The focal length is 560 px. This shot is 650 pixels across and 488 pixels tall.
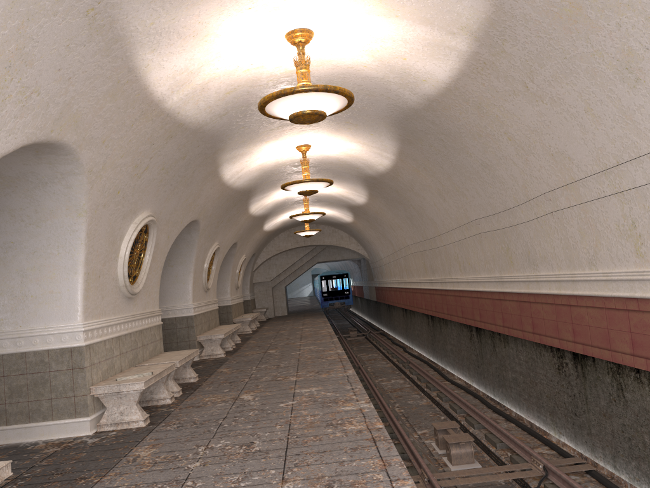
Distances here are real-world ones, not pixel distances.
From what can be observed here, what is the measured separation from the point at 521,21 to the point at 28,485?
558cm

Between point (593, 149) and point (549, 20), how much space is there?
1390mm

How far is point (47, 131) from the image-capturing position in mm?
4651

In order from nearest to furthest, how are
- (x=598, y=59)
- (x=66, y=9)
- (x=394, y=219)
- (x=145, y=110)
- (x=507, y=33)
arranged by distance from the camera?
(x=66, y=9) → (x=598, y=59) → (x=507, y=33) → (x=145, y=110) → (x=394, y=219)

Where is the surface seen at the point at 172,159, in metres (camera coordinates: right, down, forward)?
(-2.07, -1.14, 7.63)

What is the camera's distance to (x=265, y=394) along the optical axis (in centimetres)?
751

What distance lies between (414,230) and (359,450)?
9653 millimetres

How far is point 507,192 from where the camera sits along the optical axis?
755 centimetres

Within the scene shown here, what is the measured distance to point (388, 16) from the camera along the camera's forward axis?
544 centimetres

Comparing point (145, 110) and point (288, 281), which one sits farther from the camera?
point (288, 281)

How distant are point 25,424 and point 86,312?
135 cm

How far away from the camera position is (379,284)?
79.0ft

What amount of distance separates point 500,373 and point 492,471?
3455 millimetres

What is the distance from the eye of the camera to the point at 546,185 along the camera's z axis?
6448 mm

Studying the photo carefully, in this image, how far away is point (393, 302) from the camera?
67.8 feet

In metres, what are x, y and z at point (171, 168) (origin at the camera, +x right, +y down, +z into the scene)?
(-2.14, -1.05, 7.84)

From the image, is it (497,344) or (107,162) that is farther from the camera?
(497,344)

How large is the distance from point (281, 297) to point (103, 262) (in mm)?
20520

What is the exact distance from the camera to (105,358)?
6870 millimetres

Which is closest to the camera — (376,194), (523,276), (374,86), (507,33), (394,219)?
(507,33)

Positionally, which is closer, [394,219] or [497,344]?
[497,344]

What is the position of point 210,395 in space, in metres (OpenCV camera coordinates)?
(-1.59, 2.10, 7.82)

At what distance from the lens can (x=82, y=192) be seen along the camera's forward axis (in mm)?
5832
